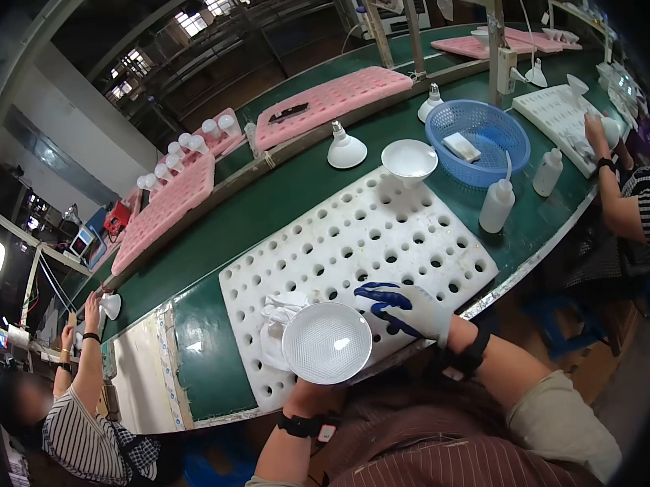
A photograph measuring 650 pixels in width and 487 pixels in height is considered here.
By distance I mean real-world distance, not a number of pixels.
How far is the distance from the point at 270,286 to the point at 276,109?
0.727 m

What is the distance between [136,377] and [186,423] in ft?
0.953

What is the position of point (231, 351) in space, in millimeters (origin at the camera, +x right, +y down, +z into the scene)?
(-222, 261, 530)

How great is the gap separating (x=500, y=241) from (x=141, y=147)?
2571mm

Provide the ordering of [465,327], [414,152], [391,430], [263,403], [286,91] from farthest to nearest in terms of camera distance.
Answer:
[286,91], [414,152], [263,403], [391,430], [465,327]

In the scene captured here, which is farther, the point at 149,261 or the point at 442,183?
the point at 149,261

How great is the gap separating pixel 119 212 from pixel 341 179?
3.576 ft

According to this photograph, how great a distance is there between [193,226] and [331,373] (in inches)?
28.55

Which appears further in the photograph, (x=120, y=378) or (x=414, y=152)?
(x=120, y=378)

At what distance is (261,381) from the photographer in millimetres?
439

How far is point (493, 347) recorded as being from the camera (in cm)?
26.9

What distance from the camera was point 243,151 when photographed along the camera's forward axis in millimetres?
915

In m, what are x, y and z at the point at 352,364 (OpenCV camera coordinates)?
(0.036, 0.150, 0.284)

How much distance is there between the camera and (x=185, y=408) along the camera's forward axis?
0.484m

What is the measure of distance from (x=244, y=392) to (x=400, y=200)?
1.853ft

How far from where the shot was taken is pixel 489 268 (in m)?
0.406

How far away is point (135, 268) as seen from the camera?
2.620ft

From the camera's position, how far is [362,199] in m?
0.568

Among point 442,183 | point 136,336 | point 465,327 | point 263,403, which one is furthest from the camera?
point 136,336

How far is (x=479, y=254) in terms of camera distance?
428mm

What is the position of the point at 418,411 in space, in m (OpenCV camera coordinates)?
(0.183, 0.311, 0.367)

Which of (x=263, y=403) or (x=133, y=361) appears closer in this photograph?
(x=263, y=403)

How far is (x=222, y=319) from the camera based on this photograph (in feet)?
1.903
